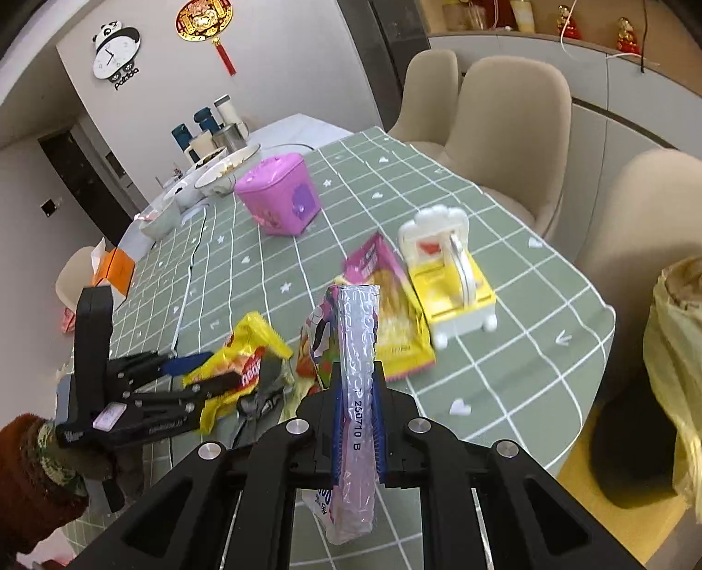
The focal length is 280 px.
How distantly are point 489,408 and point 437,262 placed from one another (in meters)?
0.120

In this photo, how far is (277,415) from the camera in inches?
8.21

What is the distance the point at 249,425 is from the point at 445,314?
18.1cm

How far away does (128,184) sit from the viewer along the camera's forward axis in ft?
9.997

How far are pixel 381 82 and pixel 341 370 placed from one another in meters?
1.969

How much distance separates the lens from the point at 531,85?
489 mm

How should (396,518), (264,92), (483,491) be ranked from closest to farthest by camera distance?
(483,491) → (396,518) → (264,92)

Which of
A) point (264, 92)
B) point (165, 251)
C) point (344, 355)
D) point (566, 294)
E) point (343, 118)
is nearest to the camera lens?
point (344, 355)

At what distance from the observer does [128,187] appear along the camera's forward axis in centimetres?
307.2

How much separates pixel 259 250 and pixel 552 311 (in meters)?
0.351

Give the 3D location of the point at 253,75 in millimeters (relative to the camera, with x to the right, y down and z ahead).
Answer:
(-640, -1382, 1413)

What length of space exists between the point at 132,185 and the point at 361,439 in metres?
4.655

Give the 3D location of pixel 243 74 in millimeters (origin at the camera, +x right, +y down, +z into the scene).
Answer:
(-702, -1384, 1380)

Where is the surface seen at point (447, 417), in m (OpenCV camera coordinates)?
(0.066, 0.089, 0.171)

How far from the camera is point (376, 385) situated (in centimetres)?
10.0

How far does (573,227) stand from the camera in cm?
67.6

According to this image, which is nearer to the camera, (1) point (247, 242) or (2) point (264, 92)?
(1) point (247, 242)

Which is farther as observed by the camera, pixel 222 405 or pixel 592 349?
pixel 222 405

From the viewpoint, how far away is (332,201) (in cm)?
39.6

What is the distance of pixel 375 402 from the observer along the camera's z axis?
91 millimetres

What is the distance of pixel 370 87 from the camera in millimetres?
1691

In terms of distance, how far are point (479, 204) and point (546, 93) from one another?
0.538 meters

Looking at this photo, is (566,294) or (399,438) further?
(566,294)
